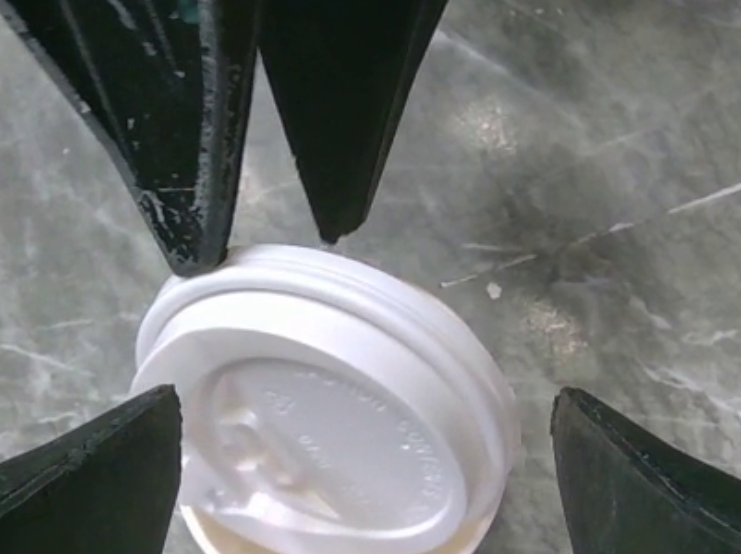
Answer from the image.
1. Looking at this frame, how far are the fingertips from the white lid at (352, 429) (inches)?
roughly 0.2 in
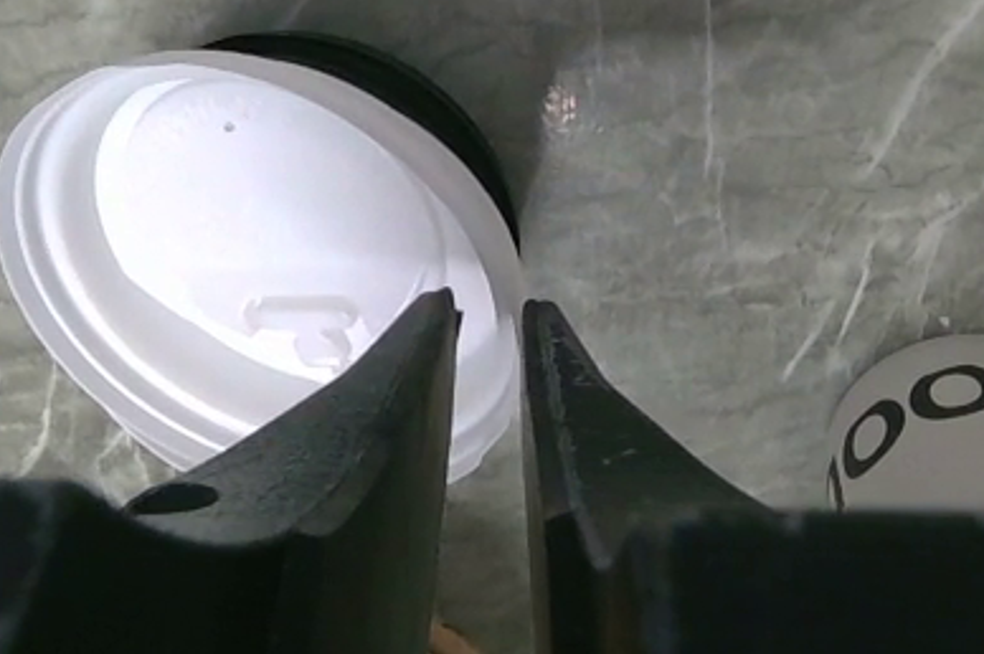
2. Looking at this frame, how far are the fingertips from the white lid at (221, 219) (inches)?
roughly 2.2 in
